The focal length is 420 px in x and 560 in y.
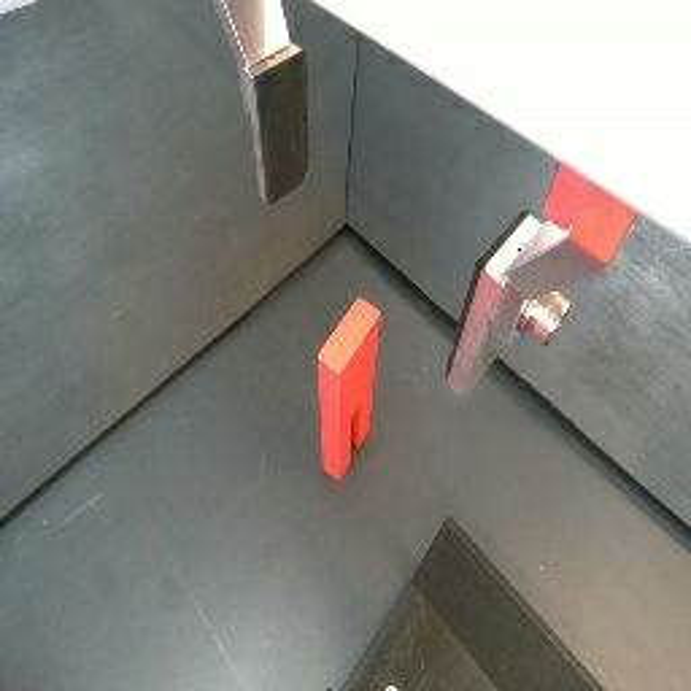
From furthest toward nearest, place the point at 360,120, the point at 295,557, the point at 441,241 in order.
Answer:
the point at 360,120 → the point at 441,241 → the point at 295,557

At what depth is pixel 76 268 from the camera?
0.294m

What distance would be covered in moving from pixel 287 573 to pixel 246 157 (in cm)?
24.8

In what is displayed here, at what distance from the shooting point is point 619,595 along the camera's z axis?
264 mm

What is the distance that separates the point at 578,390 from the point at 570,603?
0.363 feet

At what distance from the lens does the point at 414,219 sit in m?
0.375

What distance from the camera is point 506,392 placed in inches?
13.09

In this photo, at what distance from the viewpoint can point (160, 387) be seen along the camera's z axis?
0.333m

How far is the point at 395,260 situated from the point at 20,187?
0.285 meters

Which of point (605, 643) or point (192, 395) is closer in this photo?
point (605, 643)

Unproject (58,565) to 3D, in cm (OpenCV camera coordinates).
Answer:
(-18.1, 10.6, 27.1)

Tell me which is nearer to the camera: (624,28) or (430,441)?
(624,28)

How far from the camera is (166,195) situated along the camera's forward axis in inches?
12.72

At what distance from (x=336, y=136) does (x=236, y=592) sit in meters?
0.303

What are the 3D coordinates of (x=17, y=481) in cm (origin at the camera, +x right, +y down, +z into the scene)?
(-21.4, 6.7, 28.0)

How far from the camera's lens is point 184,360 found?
335 millimetres

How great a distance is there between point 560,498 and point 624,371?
8.0 cm

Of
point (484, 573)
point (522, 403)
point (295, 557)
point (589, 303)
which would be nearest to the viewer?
point (484, 573)

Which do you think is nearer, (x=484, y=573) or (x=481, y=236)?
(x=484, y=573)

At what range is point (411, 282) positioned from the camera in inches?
15.22

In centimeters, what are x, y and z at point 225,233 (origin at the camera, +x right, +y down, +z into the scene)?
(-9.2, -7.1, 34.8)

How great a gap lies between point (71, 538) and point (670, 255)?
42.6 centimetres

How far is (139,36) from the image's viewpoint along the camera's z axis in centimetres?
31.0
